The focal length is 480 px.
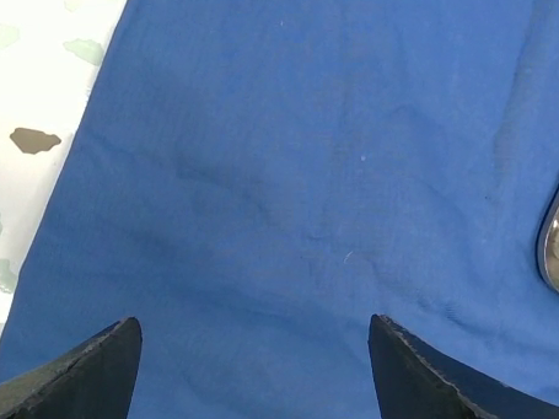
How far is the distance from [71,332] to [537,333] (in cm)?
27.4

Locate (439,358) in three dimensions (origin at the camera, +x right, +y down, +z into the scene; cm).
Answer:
(3.6, 3.3, 10.4)

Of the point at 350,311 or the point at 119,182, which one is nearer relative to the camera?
the point at 119,182

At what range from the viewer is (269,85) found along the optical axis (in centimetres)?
23.5

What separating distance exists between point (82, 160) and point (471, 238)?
0.211 metres

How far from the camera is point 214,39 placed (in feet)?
0.739

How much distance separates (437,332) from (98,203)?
19.8 centimetres

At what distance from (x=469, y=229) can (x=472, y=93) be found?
0.248 ft

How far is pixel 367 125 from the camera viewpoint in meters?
0.252

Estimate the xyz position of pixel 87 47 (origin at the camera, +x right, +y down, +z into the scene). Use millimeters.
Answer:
(-82, -69, 210)

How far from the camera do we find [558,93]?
0.285 meters

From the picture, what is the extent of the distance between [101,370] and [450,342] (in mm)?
224

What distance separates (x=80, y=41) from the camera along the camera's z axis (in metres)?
0.209

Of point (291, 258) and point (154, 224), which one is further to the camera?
point (291, 258)

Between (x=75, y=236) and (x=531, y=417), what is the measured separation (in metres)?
0.195

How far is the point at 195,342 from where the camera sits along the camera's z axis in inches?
9.27

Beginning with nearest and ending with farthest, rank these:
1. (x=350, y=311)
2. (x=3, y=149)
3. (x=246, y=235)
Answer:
(x=3, y=149), (x=246, y=235), (x=350, y=311)

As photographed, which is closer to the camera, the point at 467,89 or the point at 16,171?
the point at 16,171

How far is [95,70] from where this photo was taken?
0.212 metres

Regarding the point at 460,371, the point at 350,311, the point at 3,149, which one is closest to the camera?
the point at 460,371

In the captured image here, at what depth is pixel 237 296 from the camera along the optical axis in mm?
239

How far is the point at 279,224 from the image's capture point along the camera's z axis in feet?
0.797

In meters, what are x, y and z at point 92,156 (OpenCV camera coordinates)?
(-0.082, -0.023, 0.213)
